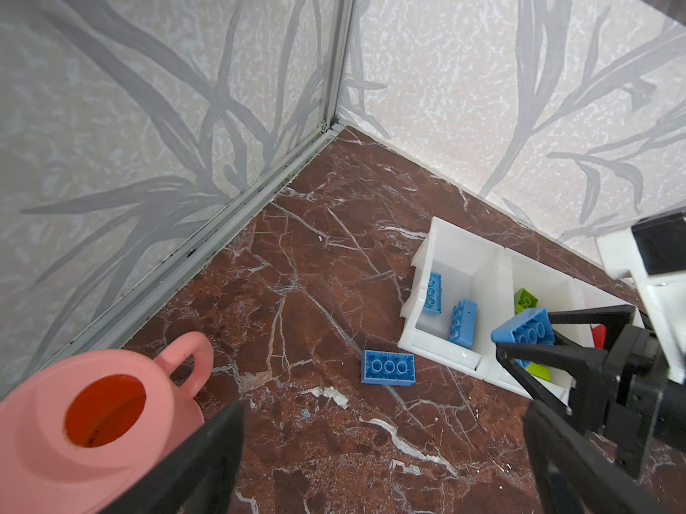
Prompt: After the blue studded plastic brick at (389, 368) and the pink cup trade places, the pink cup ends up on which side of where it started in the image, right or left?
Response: right

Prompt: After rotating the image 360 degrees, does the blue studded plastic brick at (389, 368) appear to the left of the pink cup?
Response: no

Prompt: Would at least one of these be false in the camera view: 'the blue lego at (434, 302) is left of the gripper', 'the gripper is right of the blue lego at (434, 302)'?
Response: yes

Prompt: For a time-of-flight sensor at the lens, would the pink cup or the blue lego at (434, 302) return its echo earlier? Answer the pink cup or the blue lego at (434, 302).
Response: the pink cup

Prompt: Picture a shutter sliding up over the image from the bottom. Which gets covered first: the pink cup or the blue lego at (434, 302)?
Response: the pink cup

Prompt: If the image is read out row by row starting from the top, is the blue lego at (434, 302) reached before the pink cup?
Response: yes

